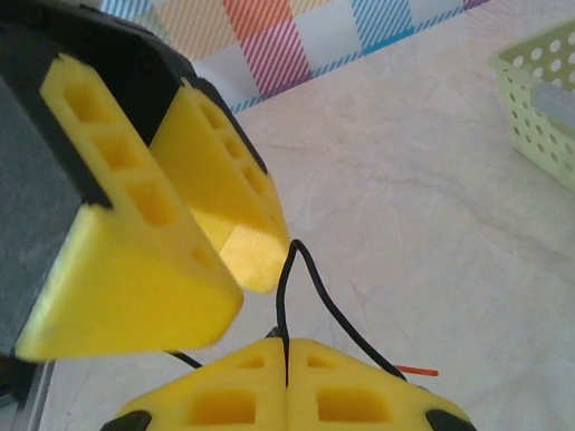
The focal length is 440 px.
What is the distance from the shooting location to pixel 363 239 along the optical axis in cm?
34.4

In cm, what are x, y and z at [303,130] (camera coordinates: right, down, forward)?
(1.8, -10.0, 51.0)

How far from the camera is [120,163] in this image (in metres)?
0.085

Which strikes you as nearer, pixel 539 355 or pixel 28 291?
pixel 28 291

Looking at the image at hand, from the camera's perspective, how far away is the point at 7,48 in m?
0.075

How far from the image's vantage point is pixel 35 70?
3.02 inches

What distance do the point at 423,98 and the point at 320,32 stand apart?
24.6 cm

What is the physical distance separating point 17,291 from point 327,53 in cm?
65.5

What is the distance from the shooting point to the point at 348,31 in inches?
25.74

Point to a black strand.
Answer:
(281,285)

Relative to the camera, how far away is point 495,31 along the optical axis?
536mm

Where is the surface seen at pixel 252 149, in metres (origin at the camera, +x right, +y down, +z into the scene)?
(-0.012, -0.022, 0.145)

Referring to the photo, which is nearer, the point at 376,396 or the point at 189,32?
the point at 376,396

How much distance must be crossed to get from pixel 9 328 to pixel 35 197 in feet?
0.078

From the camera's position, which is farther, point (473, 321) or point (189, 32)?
point (189, 32)

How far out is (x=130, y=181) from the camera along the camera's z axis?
8.0 centimetres

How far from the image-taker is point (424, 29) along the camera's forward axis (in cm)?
61.2

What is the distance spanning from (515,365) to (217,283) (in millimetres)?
213
